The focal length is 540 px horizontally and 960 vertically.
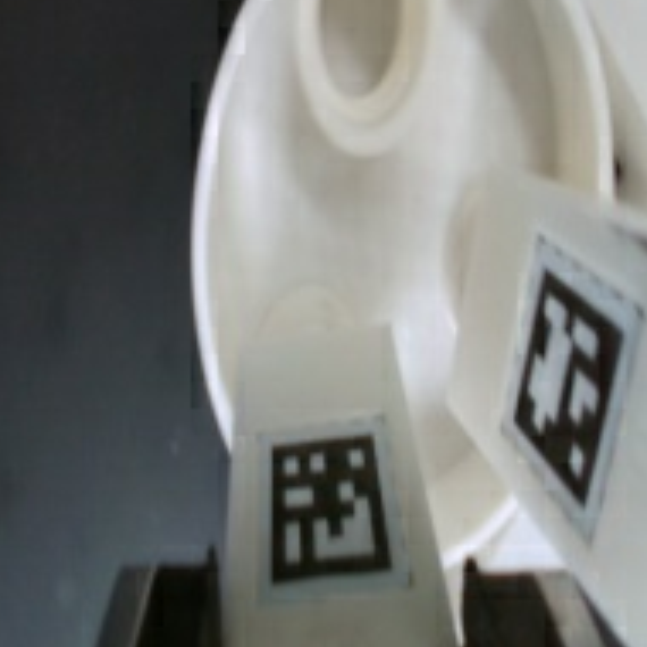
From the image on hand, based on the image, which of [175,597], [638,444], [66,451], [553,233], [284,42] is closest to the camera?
[175,597]

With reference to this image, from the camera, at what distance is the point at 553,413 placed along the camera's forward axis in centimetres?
10.7

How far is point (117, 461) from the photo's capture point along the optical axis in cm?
16.5

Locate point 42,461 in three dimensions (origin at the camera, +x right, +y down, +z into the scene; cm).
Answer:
(-8.6, 2.4, 16.3)

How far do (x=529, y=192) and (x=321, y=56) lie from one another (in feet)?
0.180

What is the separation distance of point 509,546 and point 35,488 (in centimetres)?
14.1

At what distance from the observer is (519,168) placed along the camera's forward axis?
5.95 inches

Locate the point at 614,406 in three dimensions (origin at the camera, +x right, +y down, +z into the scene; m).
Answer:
(0.051, 0.008, 0.096)

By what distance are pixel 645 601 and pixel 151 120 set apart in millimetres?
128

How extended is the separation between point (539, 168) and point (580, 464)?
6.4 centimetres

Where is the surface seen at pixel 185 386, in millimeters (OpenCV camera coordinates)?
(-42, 11, 163)

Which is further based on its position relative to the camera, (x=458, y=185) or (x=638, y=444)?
(x=458, y=185)

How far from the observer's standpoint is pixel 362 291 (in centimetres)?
15.5

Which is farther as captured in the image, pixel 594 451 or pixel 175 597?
pixel 594 451

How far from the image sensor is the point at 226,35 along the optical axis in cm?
14.5

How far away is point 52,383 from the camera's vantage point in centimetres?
15.9

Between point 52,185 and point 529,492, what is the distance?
12.9cm

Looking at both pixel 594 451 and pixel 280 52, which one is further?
pixel 280 52

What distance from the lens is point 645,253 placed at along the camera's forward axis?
94mm

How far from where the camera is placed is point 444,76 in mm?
145

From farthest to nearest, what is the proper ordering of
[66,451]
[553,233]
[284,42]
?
[66,451], [284,42], [553,233]

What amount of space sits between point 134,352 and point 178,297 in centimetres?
1.7

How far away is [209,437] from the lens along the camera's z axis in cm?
16.7
